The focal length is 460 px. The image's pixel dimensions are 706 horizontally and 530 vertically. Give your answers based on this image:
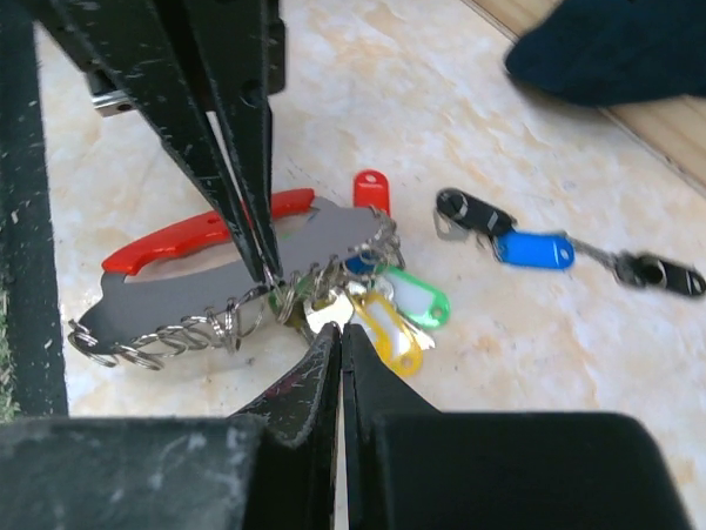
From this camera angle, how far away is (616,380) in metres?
0.248

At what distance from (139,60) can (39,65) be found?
0.239 metres

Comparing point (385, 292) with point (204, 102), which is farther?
point (385, 292)

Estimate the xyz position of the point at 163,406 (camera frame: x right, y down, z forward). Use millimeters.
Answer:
(-90, 67, 218)

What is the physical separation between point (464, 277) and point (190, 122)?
0.174 meters

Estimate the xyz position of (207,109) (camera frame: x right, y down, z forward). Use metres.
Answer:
(-0.047, -0.050, 0.150)

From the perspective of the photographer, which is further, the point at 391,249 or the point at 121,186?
the point at 121,186

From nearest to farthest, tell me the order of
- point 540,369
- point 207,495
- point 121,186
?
point 207,495
point 540,369
point 121,186

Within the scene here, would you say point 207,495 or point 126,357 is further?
point 126,357

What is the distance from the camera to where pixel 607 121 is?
0.332 m

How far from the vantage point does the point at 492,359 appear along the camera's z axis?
0.806 ft

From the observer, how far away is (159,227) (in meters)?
0.259

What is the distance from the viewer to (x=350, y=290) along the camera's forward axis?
23.3 centimetres

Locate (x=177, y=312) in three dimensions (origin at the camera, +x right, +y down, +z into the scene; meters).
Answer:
(-0.072, 0.019, 0.189)

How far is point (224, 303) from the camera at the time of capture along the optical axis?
19.2 cm

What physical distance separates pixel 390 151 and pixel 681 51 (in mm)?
178

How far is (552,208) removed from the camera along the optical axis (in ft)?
0.963

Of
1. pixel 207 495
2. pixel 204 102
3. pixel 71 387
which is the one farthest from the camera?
pixel 71 387

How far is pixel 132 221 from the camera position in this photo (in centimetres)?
25.8

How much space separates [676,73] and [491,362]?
20.6 centimetres

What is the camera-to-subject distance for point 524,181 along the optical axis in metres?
0.301

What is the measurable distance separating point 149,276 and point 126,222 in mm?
62

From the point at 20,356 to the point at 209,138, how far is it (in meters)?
0.174
